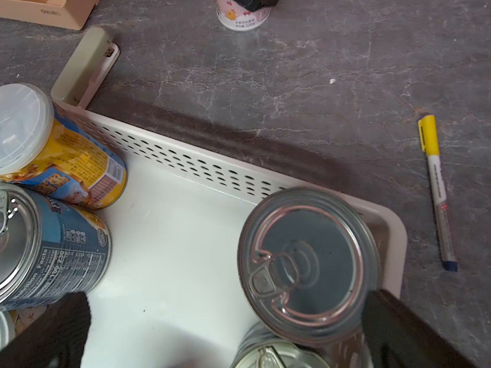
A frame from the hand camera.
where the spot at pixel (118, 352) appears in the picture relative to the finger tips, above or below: below
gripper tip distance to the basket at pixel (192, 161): 18.5 centimetres
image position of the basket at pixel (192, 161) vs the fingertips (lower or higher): higher
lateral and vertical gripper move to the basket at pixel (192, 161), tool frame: 2.8 centimetres to the left and 5.1 centimetres down
